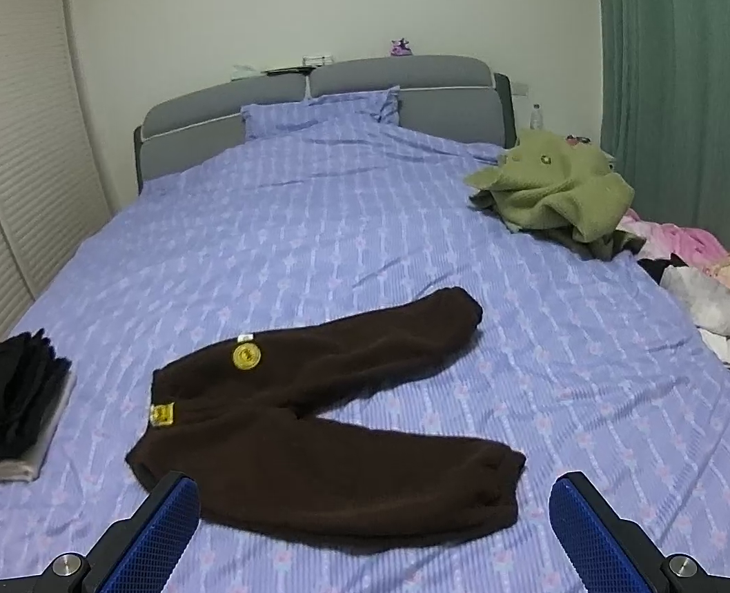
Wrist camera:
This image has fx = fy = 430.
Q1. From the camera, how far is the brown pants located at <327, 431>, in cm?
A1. Looks like 54.4 cm.

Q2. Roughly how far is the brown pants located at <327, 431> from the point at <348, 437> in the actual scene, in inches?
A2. Close to 1.2 in.

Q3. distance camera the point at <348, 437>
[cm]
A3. The point at <348, 437> sits about 53.9 cm away.

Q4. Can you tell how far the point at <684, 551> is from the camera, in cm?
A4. 34.0 cm or so.

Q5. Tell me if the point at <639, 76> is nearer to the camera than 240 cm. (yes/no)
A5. Yes.

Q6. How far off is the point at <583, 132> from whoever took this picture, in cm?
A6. Close to 214.3 cm.

